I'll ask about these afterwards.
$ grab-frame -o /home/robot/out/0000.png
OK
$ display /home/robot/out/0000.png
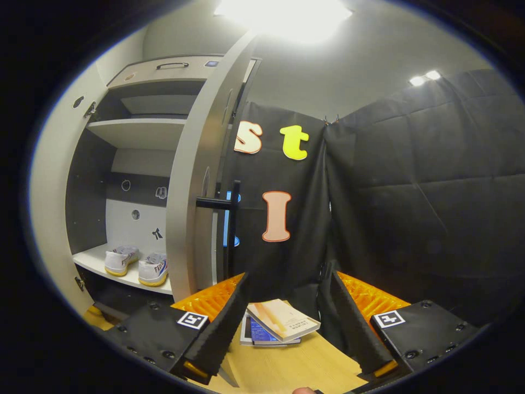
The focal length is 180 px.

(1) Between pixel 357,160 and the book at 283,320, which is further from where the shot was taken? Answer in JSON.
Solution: {"answer": "pixel 357,160"}
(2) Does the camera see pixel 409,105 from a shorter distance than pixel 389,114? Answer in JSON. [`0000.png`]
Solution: {"answer": true}
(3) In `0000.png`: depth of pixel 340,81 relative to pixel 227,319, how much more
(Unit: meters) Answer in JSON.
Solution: {"answer_m": 0.936}
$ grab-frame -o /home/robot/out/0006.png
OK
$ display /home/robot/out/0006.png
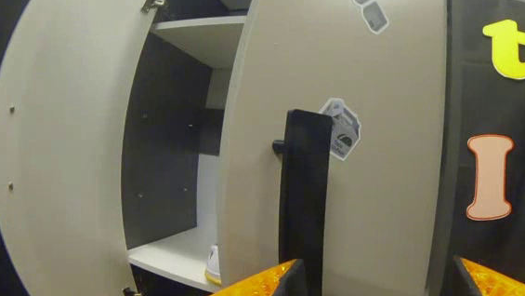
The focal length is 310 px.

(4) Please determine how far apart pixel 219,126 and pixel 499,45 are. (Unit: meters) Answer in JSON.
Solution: {"answer_m": 0.947}
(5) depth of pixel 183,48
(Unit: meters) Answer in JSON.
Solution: {"answer_m": 0.581}
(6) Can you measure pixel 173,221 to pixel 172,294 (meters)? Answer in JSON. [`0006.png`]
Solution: {"answer_m": 0.189}
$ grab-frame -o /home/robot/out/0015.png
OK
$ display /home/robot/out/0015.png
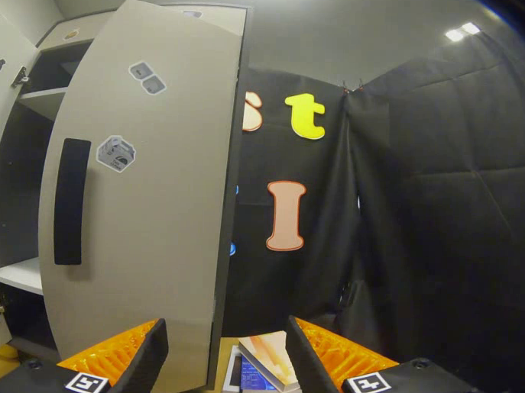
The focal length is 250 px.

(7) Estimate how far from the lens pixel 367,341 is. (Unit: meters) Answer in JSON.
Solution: {"answer_m": 0.744}
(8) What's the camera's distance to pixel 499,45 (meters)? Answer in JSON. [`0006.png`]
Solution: {"answer_m": 0.710}
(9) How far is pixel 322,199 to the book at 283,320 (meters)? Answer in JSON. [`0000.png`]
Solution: {"answer_m": 0.750}
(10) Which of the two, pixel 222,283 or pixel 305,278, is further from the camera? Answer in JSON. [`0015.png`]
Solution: {"answer": "pixel 305,278"}
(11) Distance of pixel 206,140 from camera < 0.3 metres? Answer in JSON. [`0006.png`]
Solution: {"answer": false}
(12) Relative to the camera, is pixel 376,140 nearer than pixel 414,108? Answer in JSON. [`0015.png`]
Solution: {"answer": false}
